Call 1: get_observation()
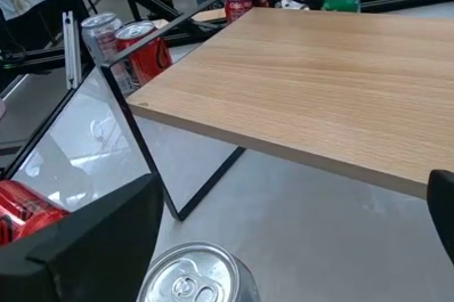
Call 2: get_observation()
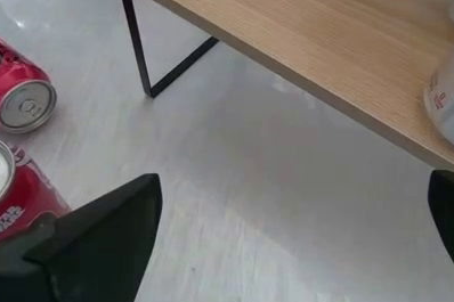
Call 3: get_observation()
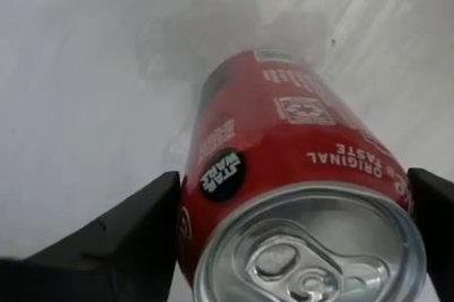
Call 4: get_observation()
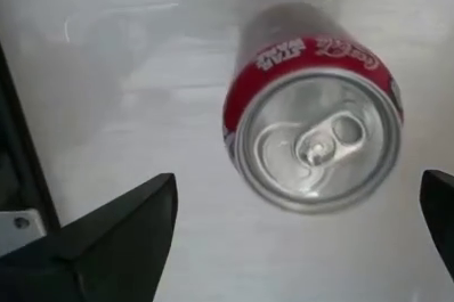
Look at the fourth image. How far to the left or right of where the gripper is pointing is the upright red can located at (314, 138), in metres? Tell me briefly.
Probably 0.007 metres right.
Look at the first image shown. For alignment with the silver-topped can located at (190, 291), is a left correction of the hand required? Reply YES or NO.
YES
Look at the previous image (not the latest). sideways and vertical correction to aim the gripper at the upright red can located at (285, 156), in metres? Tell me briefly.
Jog 0.005 metres left and 0.023 metres up.
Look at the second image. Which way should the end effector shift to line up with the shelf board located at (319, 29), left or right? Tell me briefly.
The shelf board located at (319, 29)? right.
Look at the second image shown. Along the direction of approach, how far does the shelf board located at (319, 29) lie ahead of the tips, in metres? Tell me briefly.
That'd be 0.164 metres.
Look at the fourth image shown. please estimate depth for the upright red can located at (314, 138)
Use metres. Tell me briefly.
It's roughly 0.129 metres from the lens.
